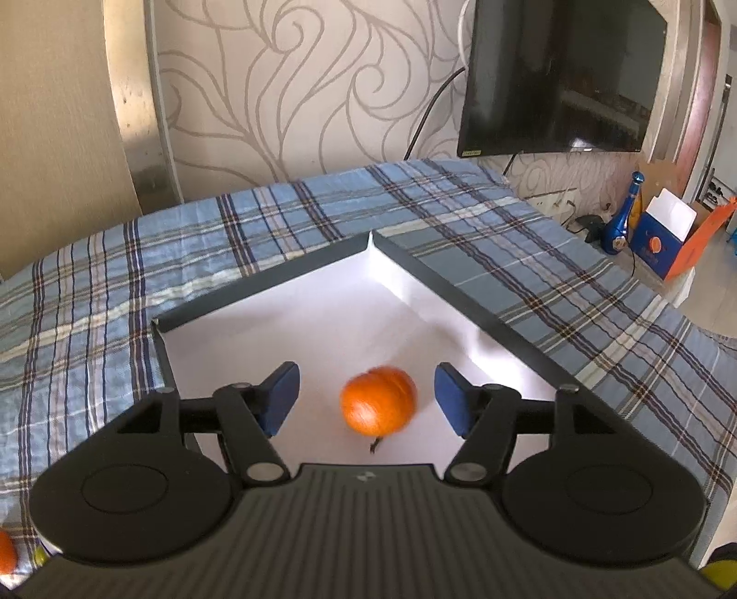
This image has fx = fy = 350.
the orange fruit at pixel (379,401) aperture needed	4.0 cm.
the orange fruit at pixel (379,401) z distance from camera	15.9 cm.
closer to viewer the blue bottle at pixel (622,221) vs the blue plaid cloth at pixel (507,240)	The blue plaid cloth.
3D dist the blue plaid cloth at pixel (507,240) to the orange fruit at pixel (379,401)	24.5 cm.
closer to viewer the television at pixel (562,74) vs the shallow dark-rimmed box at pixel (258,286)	The shallow dark-rimmed box.
